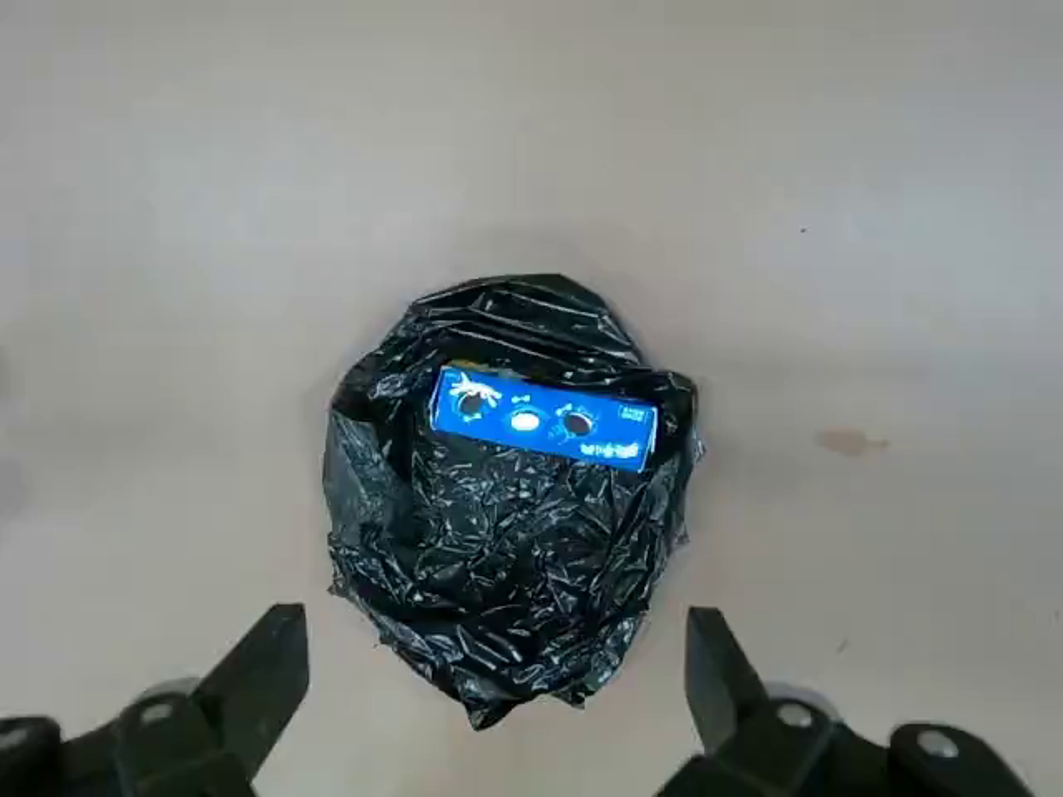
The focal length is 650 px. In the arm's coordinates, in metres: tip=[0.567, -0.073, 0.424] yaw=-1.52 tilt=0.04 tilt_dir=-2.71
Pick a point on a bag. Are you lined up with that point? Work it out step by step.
Bag: pixel (499, 548)
Where the gripper would land: (525, 398)
Offset right in the image ≈ -0.027 m
Offset up in the image ≈ -0.149 m
Image right, in the arm's axes = (cos(yaw), sin(yaw)) = (cos(-1.52), sin(-1.52)) = (0.051, -0.999)
Image up, in the arm's axes = (-sin(yaw), cos(yaw)) = (0.999, 0.051)
Move = offset right · image right + offset up · image up = -0.027 · (0.051, -0.999) + (-0.149) · (0.999, 0.051) = (-0.150, 0.019) m
Goal = tip + move = (0.567, -0.073) + (-0.150, 0.019) = (0.417, -0.054) m
Length of the move = √((-0.150)² + 0.019²) = 0.151 m
Lined up (within 0.02 m)? 0.151 ≥ 0.02, so no
